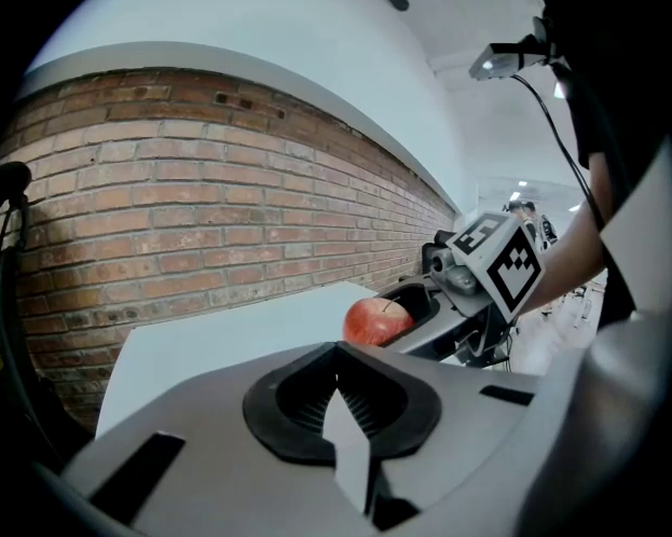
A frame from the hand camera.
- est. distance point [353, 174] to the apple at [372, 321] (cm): 69.4
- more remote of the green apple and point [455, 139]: no green apple in view
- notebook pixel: notebook not found
